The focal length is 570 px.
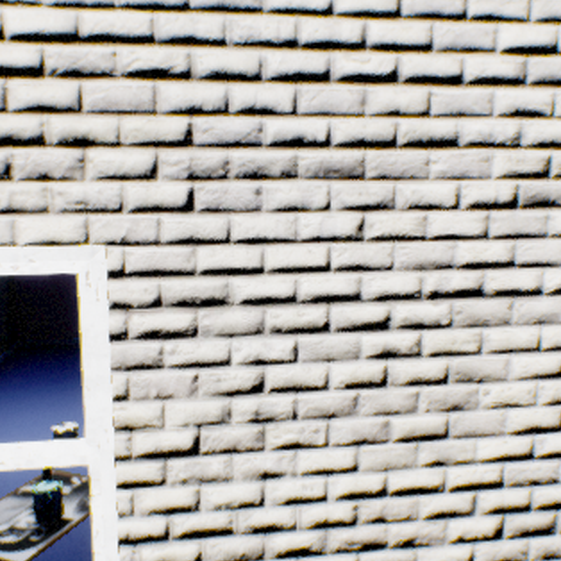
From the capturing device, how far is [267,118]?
211 centimetres

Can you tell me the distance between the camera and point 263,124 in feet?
6.92

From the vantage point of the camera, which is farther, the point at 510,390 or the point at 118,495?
the point at 510,390

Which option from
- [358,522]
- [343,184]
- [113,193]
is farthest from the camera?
[358,522]

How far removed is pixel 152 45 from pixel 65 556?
4.04 metres

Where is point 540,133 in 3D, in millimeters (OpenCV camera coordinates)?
(1008, -576, 2325)

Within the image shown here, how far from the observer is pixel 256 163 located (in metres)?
2.12

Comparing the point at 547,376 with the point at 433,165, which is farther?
the point at 547,376

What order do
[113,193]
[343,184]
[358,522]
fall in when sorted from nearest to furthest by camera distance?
[113,193] → [343,184] → [358,522]

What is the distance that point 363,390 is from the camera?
231 cm

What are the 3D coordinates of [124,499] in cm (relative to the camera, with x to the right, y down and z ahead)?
(-61, 85, 216)

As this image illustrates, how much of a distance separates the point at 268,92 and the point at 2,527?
4530 mm

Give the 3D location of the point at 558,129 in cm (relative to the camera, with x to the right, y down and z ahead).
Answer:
(108, -59, 234)

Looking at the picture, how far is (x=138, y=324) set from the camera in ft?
6.89

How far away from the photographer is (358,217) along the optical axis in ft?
7.28

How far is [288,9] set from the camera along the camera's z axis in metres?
2.08

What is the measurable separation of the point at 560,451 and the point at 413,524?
2.31ft

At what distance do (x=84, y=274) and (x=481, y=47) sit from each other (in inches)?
67.5

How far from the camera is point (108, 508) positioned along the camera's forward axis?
214cm

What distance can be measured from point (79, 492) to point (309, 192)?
178 inches

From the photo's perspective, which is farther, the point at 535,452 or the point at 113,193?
the point at 535,452

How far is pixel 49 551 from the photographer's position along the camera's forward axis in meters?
4.44

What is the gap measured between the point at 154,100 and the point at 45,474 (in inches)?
191
